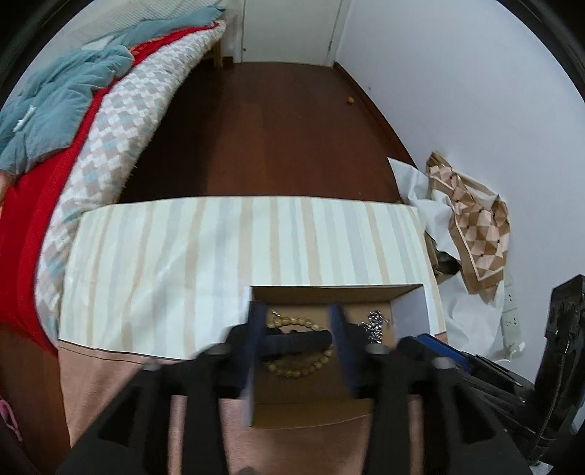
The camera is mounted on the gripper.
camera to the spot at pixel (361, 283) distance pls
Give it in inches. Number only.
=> 10.7
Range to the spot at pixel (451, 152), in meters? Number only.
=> 0.719
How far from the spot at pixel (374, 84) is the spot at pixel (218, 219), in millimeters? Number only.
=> 1533
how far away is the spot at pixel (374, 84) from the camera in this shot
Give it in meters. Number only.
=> 1.158
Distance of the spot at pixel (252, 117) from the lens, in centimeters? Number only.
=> 107.9
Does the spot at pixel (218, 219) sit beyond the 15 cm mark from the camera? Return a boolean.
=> true
